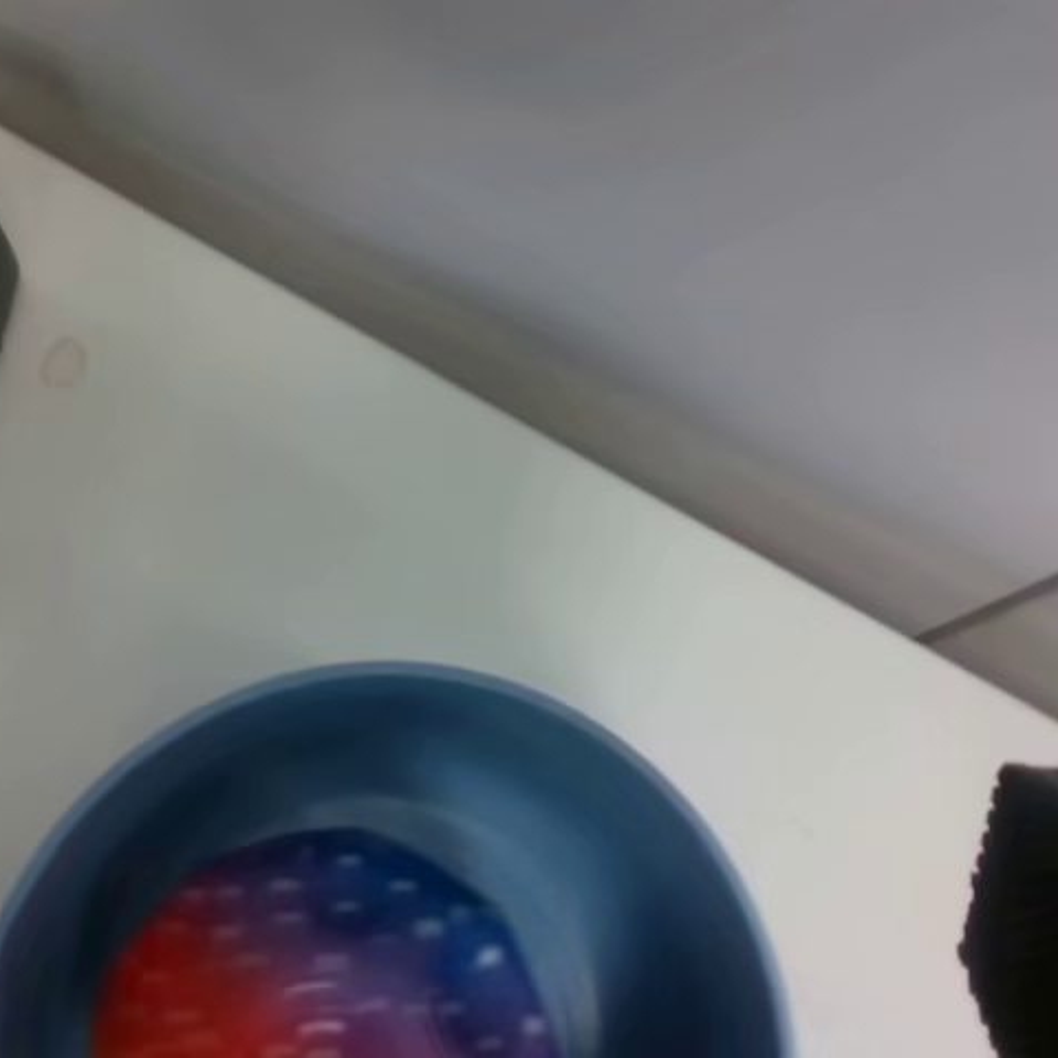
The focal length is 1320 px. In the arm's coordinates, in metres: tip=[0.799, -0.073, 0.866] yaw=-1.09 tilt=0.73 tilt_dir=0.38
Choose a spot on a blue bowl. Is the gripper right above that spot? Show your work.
Blue bowl: at (452, 761)
Going straight down, the gripper lands at: (389, 938)
Gap right in the image ≈ 0.010 m
Gap up in the image ≈ 0.028 m
Image right, in the arm's axes = (cos(yaw), sin(yaw)) = (cos(-1.09), sin(-1.09)) = (0.462, -0.887)
Image up, in the arm's axes = (-sin(yaw), cos(yaw)) = (0.887, 0.462)
Move = gap right * image right + gap up * image up = 0.010 * (0.462, -0.887) + 0.028 * (0.887, 0.462) = (0.029, 0.004) m
New position = tip + move = (0.799, -0.073) + (0.029, 0.004) = (0.828, -0.069) m
Distance to move = sqrt(0.029^2 + 0.004^2) = 0.029 m
Lined up (within 0.02 m)? 0.029 >= 0.02, so no
